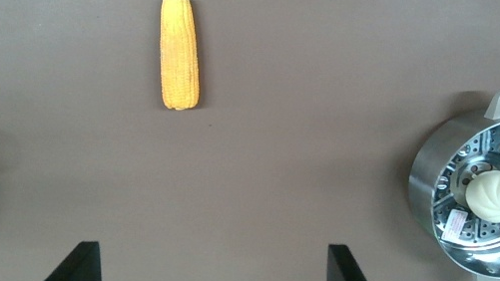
With respect to the fingers, the corn at (179, 62) is located on the left.
In the gripper's camera frame, the direction toward the corn at (179, 62) is up.
Counting only the direction the gripper points, the corn at (179, 62) is ahead of the jaw tips by 36.6 cm.
